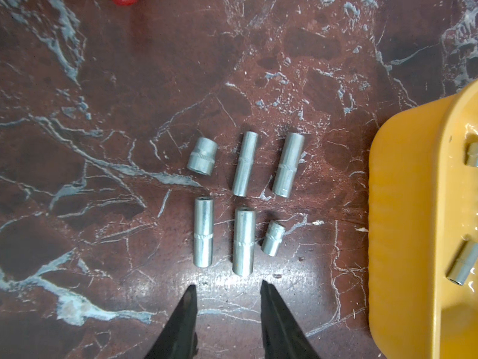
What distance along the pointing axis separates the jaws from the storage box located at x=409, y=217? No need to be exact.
5cm
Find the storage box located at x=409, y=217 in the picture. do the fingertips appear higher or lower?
lower
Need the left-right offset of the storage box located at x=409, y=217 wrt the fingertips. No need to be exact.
right by 13cm
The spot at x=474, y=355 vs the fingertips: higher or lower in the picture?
lower
